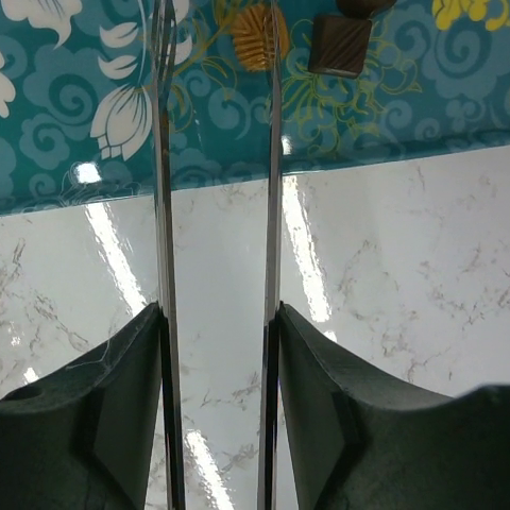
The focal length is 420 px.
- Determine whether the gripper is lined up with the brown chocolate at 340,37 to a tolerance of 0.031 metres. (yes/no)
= no
